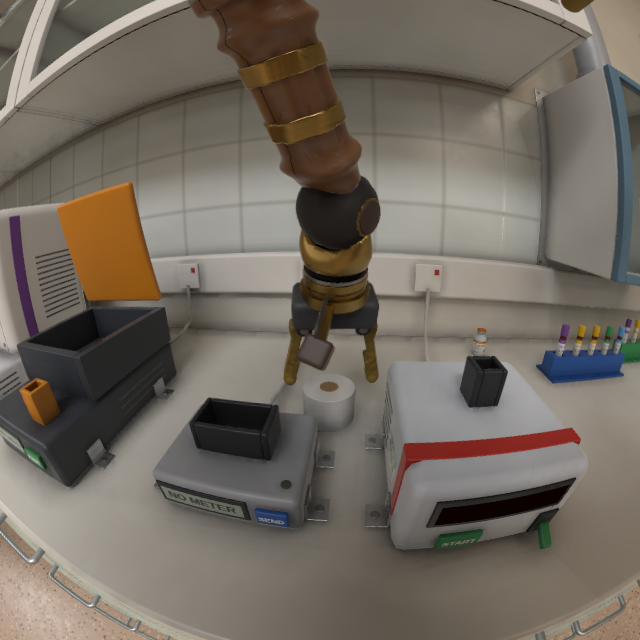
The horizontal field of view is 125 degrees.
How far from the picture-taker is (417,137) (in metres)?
0.518

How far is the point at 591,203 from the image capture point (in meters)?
0.363

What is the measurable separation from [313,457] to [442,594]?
195mm

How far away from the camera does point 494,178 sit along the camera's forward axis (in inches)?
20.56

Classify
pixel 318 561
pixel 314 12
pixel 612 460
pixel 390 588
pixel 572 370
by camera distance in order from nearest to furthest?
1. pixel 314 12
2. pixel 390 588
3. pixel 318 561
4. pixel 612 460
5. pixel 572 370

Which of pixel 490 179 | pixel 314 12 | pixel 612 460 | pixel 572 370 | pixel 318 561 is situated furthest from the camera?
pixel 490 179

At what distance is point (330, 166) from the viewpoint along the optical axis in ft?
0.579

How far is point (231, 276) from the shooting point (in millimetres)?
634

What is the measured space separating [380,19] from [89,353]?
2.130ft

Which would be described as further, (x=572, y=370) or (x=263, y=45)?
(x=572, y=370)

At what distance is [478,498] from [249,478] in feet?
0.621

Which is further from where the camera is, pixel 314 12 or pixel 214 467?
pixel 214 467

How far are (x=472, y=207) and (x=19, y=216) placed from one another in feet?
3.157

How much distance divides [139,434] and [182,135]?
65.5 cm

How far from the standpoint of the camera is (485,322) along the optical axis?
62.3 cm

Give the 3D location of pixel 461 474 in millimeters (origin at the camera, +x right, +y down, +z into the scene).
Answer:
(100, 109, 170)

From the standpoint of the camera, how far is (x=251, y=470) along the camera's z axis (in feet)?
0.786

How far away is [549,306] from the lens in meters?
0.587

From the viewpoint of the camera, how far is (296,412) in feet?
1.325

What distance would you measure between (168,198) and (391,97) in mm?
573

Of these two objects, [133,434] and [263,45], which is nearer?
[263,45]

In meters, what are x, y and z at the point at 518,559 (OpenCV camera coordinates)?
(0.181, 0.218, 0.158)

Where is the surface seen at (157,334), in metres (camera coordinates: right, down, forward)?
(-0.266, 0.024, 0.428)
